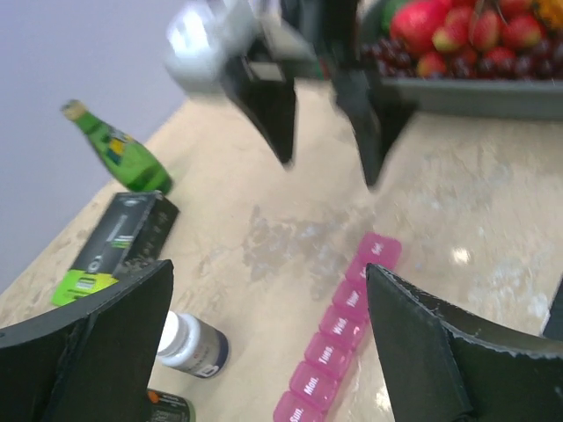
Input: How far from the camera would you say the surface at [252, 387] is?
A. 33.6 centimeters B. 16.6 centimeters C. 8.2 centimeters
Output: A.
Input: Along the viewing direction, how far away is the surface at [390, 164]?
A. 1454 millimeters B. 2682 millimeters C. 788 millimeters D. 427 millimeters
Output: D.
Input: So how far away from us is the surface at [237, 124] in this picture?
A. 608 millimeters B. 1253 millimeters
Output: A.
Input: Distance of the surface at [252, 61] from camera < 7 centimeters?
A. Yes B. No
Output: B.
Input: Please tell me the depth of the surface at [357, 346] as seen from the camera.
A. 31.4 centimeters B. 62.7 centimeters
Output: A.
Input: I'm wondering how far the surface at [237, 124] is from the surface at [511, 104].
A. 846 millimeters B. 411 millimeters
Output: B.
